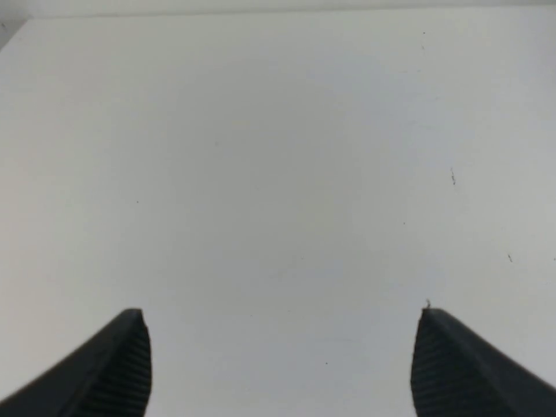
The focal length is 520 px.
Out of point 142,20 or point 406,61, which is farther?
point 142,20

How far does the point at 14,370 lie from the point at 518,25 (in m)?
0.478

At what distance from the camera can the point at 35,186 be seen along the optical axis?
34.2cm

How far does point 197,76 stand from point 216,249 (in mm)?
195

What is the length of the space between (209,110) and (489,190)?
0.676 feet

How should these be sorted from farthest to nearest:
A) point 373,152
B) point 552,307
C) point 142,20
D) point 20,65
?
point 142,20, point 20,65, point 373,152, point 552,307

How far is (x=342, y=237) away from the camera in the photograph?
30.0 centimetres

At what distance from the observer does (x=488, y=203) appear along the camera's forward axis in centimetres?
31.6

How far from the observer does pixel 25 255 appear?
298 mm

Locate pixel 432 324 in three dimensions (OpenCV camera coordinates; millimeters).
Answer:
(31, 23, 106)

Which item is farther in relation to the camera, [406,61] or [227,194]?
[406,61]

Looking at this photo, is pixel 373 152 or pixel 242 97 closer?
pixel 373 152

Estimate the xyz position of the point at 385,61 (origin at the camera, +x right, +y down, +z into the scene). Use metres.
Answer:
(0.090, -0.123, 0.441)

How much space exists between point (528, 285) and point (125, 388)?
0.234m

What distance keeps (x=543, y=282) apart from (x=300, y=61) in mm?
265

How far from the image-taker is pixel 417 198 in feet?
1.054

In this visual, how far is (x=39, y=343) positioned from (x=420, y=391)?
20.7 centimetres

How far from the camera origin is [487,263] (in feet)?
0.931

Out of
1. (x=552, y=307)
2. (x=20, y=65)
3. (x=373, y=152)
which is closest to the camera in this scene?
(x=552, y=307)

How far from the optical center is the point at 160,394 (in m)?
0.235

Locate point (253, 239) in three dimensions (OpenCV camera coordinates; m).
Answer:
(-0.014, 0.018, 0.302)

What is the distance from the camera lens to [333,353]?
9.76 inches

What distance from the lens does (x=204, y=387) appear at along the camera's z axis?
0.237m
